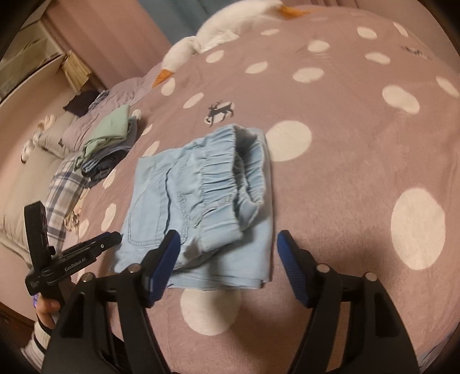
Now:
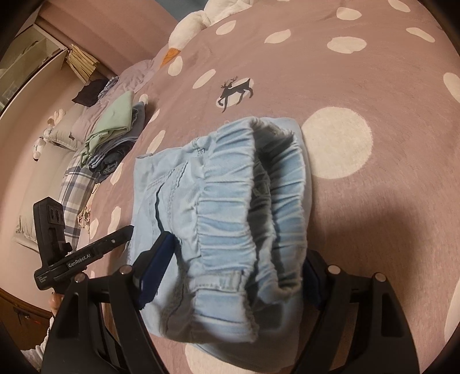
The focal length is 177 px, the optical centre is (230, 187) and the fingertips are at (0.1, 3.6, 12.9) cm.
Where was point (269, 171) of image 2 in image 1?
[243, 157]
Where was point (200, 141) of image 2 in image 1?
[198, 141]
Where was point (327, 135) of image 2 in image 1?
[281, 137]
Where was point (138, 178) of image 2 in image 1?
[141, 173]
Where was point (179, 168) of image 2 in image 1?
[183, 158]
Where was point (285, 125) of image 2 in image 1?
[254, 133]
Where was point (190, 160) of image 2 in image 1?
[192, 151]
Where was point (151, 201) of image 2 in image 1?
[158, 182]
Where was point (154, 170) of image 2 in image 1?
[156, 165]
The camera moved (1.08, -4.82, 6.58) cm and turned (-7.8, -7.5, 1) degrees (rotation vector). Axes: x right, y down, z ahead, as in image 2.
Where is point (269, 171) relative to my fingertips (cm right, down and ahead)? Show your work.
Same point in image 1: (243, 157)
Lens distortion: small
Without the rotation = (243, 157) rotated by (7.8, 7.5, -1) degrees = (267, 130)
Disparity in y = 130 - 171 = -41 px
Pixels from centre = 130 - 187 = -57 px
Depth = (focal length * move down - pixels from centre * move ahead) / disparity = (177 * (-4.82) - (-57) * 6.58) / (-41) = (-853.14 - (-375.06)) / (-41) = -478.08 / (-41) = 11.7 cm
Right of the camera = (x - centre x) * depth / focal length = (269 - 230) * 11.7 / 177 = 2.6 cm
Down from the camera = (y - centre y) * depth / focal length = (171 - 187) * 11.7 / 177 = -1.1 cm
From the fingertips = (right, down, depth) - fingertips = (2.6, -1.1, 11.7) - (0.1, 3.6, 12.9) = (2.5, -4.7, -1.2) cm
Between the fingers? no
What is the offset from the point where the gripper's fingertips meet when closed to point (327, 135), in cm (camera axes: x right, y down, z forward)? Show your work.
Same point in image 1: (281, 137)
Lens distortion: too large to triangulate
Estimated depth ≈ 12.3 cm
Right of the camera ≈ 7.8 cm
Down from the camera ≈ -4.2 cm
From the fingertips = (right, down, depth) - fingertips = (7.8, -4.2, 12.3) - (0.1, 3.6, 12.9) = (7.7, -7.8, -0.6) cm
Between the fingers? no
